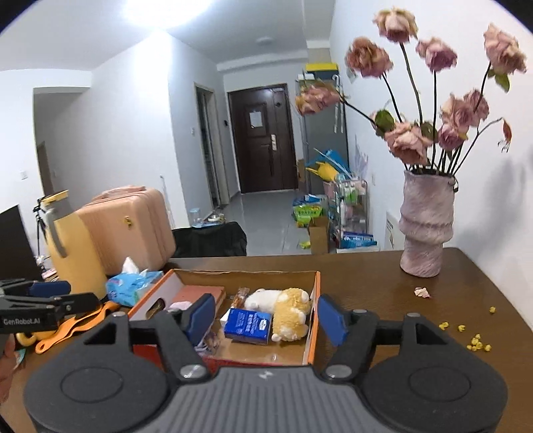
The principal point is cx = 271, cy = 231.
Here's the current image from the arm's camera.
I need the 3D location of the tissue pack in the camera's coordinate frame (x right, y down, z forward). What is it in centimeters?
(-3.3, 14.2, 39.8)
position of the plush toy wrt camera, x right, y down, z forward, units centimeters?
(3.1, 11.0, 40.5)
